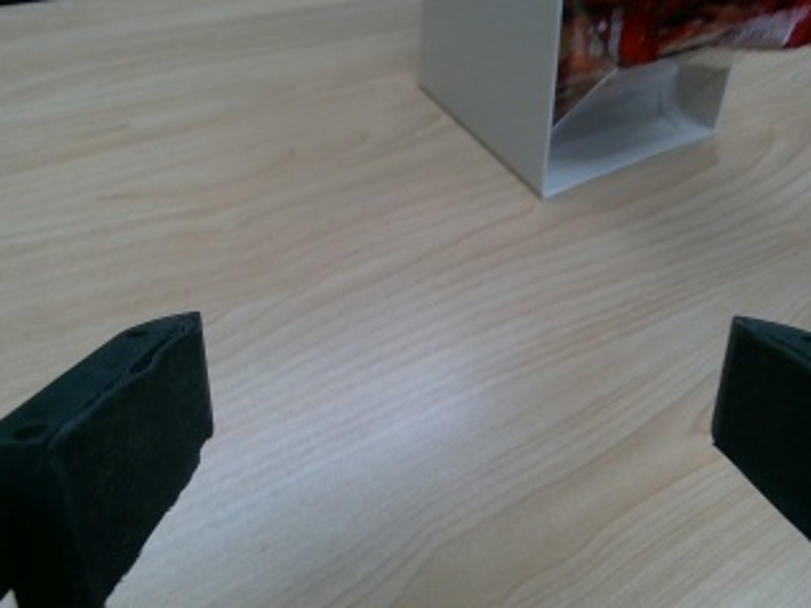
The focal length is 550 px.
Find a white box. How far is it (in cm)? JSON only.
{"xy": [492, 39], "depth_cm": 27.1}
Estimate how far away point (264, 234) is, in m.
0.258
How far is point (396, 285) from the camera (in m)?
0.243
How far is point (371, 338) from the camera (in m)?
0.224
